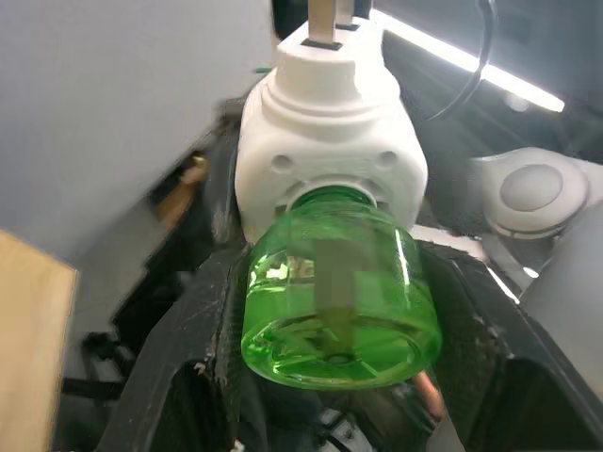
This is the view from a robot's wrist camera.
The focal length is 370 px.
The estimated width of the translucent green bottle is 3.9 cm.
